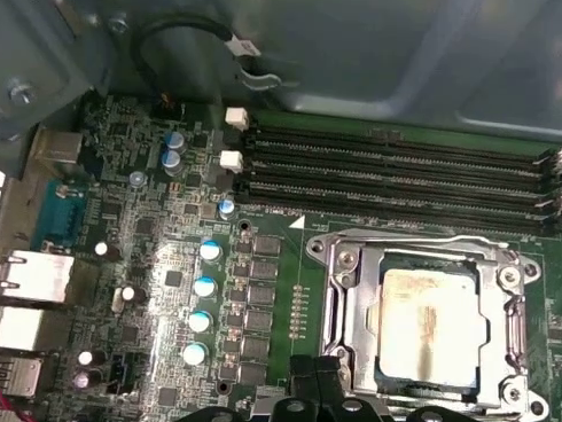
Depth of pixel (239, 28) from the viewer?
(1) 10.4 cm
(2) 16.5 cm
2
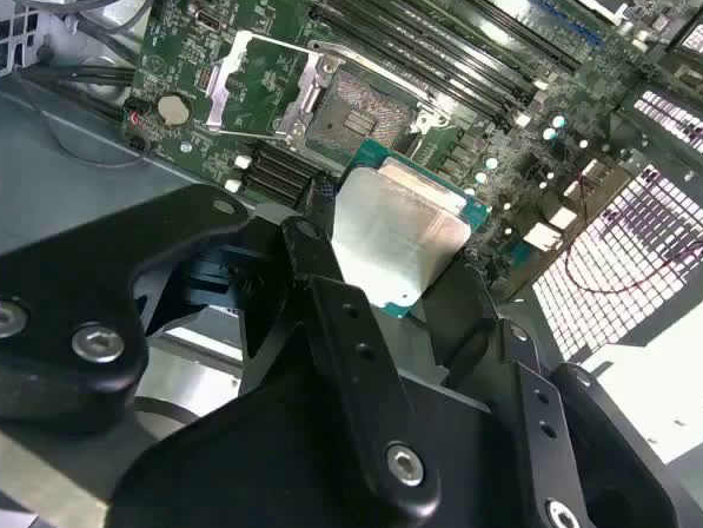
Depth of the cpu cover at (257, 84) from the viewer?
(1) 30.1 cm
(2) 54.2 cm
1
